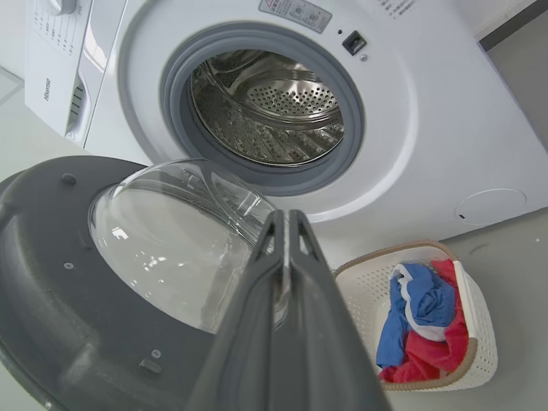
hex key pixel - Not in the image.
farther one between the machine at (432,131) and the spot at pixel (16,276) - The machine at (432,131).
